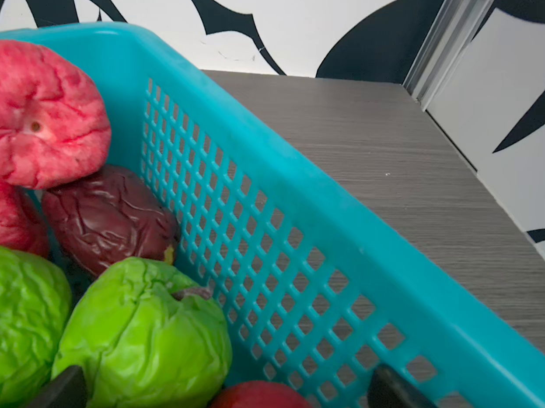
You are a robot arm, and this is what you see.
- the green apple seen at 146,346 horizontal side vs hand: left
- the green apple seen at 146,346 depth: 8.9 cm
